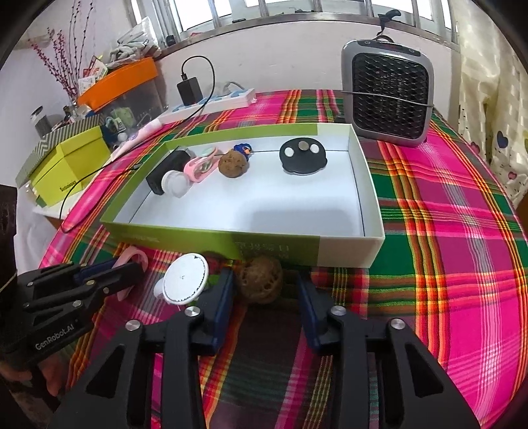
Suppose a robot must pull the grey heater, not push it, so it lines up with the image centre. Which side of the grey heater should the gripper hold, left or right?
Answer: left
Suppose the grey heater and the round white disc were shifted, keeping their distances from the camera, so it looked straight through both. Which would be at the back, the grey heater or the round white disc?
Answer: the grey heater
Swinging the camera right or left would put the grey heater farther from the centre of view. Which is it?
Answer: left
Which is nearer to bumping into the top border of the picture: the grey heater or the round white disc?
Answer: the grey heater
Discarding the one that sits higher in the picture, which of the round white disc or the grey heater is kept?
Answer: the round white disc
